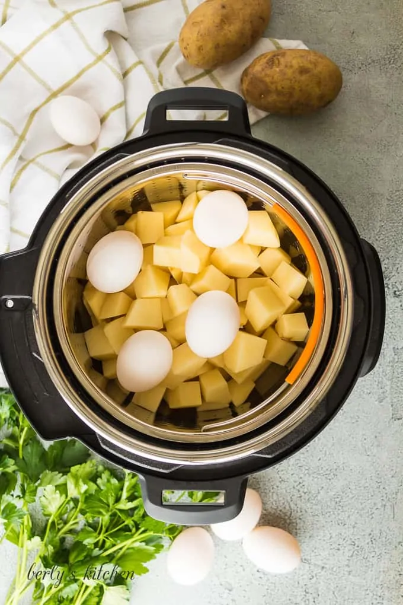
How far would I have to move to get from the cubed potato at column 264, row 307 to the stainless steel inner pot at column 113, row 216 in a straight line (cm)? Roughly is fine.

15

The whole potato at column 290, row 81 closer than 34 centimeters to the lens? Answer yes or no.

No.

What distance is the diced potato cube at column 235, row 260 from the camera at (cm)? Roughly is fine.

75

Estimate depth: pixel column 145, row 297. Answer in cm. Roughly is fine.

75

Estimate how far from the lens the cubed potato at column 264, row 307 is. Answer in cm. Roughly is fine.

73

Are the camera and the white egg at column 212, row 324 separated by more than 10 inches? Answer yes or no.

Yes.

